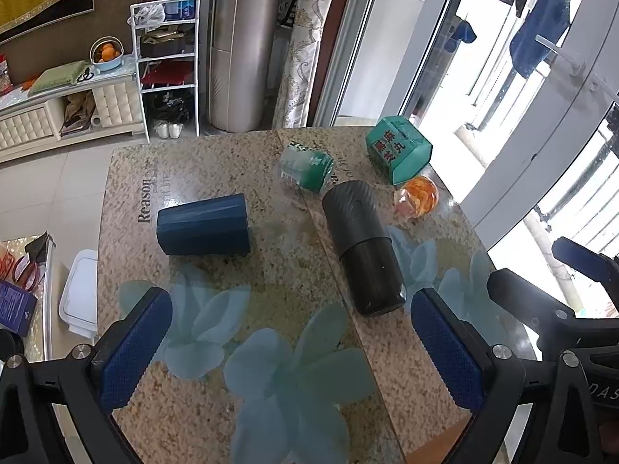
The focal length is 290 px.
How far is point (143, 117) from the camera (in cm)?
139.4
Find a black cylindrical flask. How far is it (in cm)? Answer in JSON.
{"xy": [363, 253], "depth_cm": 34.6}
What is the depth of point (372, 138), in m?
0.52
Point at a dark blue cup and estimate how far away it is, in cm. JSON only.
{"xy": [204, 225], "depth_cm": 33.1}
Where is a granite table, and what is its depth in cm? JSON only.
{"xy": [283, 365], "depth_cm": 30.4}
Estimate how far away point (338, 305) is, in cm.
36.4
